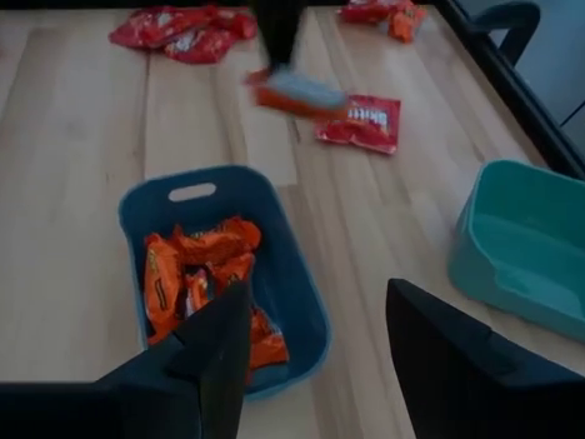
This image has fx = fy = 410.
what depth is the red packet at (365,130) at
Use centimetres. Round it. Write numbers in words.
thirty-nine centimetres
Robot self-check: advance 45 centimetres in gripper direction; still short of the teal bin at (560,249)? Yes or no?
no
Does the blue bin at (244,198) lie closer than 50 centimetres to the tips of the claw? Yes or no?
yes
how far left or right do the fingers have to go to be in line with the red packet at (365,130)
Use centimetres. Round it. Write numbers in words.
right eight centimetres
